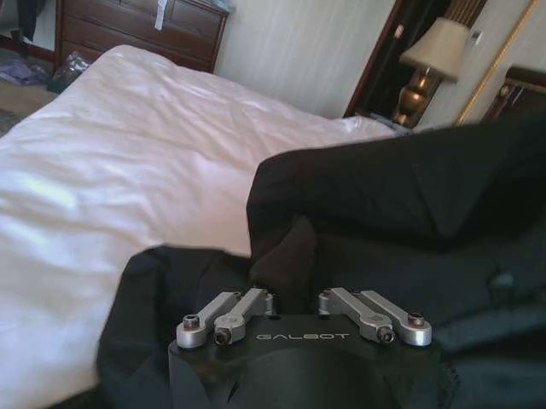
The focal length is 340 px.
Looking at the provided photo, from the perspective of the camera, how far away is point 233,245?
495mm

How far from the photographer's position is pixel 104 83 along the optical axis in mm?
887

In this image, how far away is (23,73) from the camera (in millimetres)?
2263

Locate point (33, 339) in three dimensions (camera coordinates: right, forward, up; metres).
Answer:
(-0.192, 0.265, -0.104)

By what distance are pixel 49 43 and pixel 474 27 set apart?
124.66 inches

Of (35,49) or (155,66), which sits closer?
(155,66)

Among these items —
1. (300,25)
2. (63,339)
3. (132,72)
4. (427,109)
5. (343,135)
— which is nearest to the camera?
(63,339)

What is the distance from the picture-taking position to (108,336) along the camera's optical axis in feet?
0.848

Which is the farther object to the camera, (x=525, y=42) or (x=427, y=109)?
(x=427, y=109)

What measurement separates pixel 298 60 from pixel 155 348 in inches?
138.46

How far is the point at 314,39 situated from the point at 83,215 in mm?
3385

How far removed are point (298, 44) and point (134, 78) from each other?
265.4 centimetres

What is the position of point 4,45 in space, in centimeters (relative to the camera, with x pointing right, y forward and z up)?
(-207.0, 255.6, 125.4)

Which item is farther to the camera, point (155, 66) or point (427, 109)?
point (427, 109)

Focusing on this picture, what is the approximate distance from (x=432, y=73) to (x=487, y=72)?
1.094ft

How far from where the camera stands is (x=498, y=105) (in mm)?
2003

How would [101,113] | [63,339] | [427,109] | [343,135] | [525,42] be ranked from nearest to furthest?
[63,339], [101,113], [343,135], [525,42], [427,109]

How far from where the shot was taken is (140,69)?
112.0cm

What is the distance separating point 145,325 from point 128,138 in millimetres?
467

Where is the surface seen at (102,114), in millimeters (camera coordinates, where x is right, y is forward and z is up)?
(-357, 691, 196)

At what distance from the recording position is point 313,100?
11.860 ft

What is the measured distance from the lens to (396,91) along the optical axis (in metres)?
3.400

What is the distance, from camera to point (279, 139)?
103.0 centimetres
